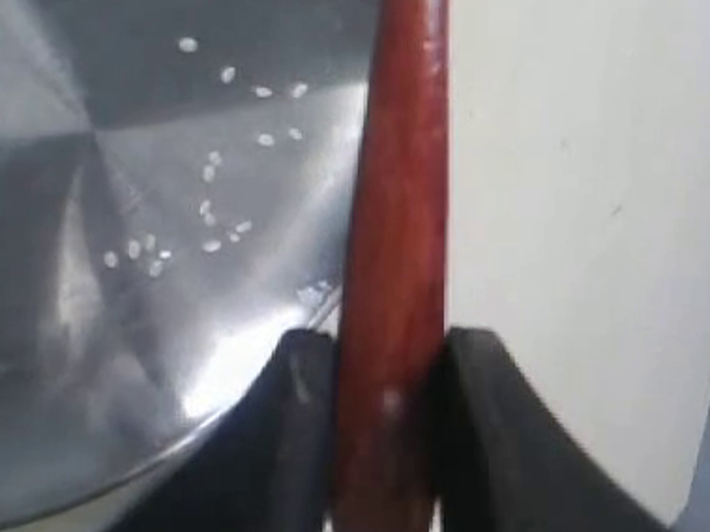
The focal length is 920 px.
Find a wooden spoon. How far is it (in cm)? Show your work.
Pixel: (392, 317)
Edges: (363, 148), (447, 154)
Size in the image = sqrt((447 - 363)**2 + (154 - 148)**2) = 84 px
Actual size ~ 1.0 cm
Distance from the camera = focal length * actual size / size in the image = 920 * 1.0 / 84 = 11.0 cm
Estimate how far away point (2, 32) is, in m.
0.196
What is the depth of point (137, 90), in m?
0.226
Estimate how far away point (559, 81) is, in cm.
37.1
